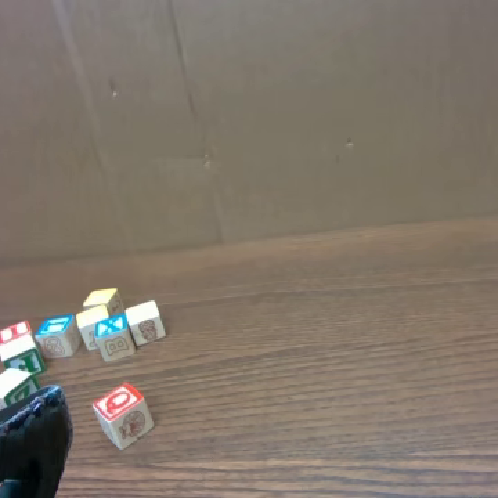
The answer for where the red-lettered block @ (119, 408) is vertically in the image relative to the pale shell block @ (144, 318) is down.
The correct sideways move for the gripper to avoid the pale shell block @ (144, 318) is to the right.
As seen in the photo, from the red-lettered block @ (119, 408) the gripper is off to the right.
